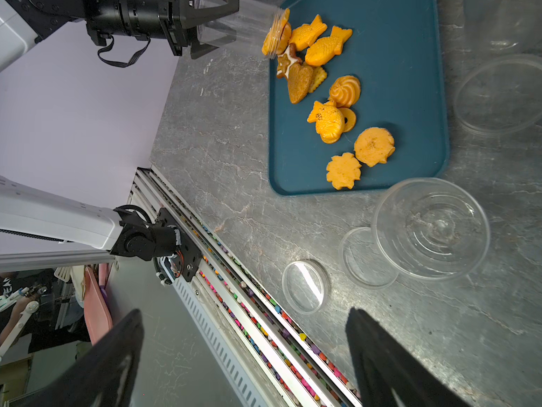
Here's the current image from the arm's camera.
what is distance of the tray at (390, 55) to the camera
About 283 mm.

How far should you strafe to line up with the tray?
173 mm right.

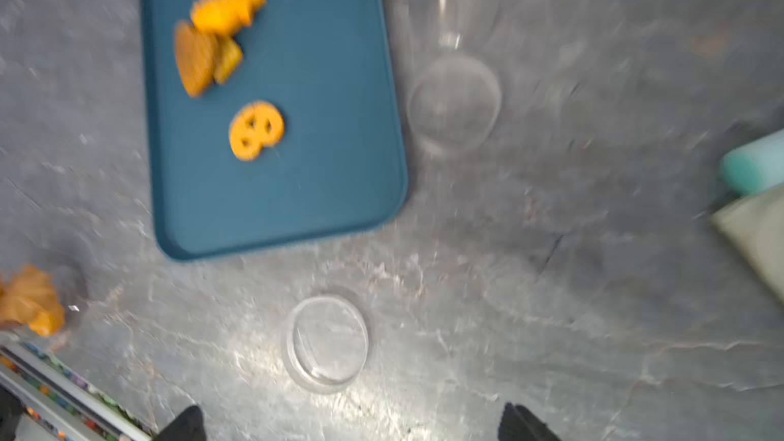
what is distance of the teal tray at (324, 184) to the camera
About 270 mm.

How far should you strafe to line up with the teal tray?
24 mm left.

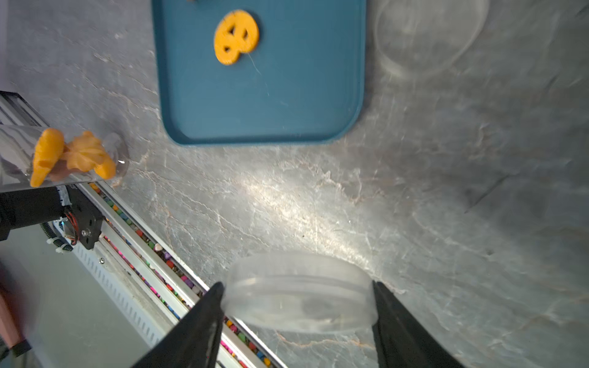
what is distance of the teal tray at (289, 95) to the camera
About 187 mm.

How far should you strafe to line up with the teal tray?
8 mm left.

